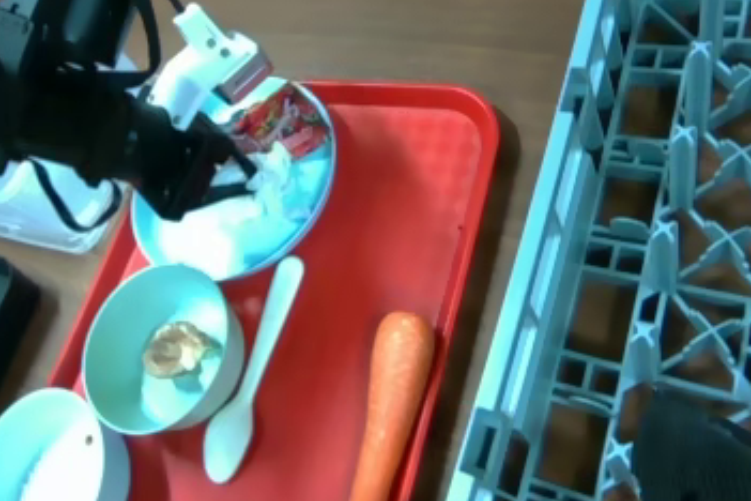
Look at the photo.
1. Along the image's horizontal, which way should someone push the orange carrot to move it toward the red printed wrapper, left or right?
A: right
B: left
B
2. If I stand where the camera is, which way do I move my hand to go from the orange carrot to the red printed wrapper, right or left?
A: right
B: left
B
